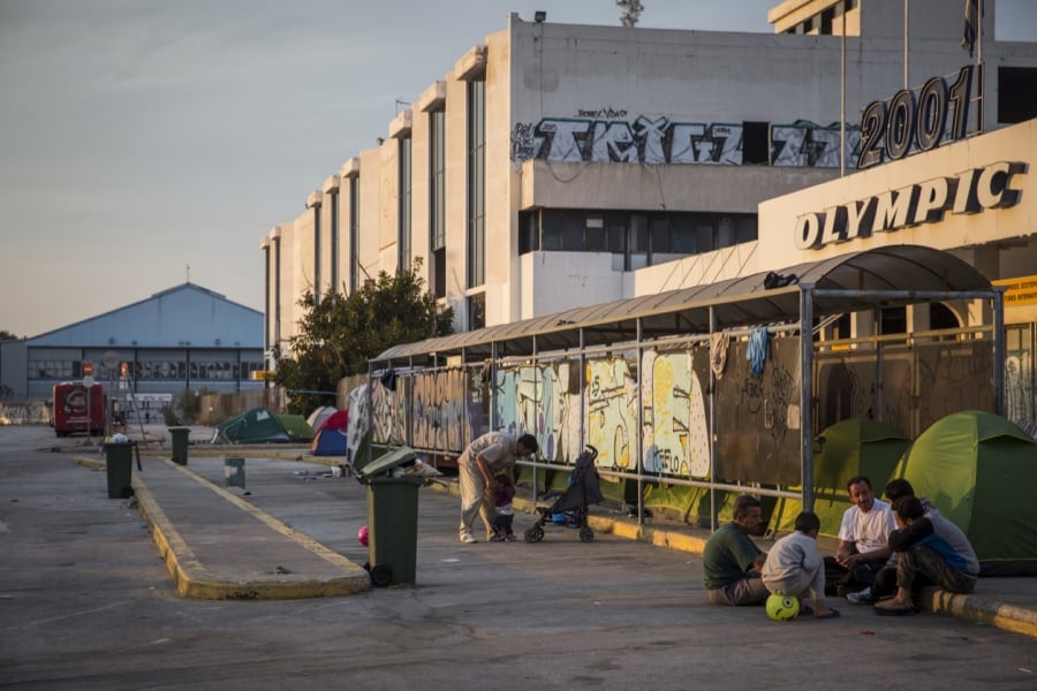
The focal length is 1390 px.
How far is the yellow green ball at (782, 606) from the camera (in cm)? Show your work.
Endpoints: (765, 608), (801, 608)
Physical span ~ 28.1 cm
Apparent span = 801 - 765 = 36 px
Depth = focal length * physical span / apparent span = 1390 * 28.1 / 36 = 1085.0 cm
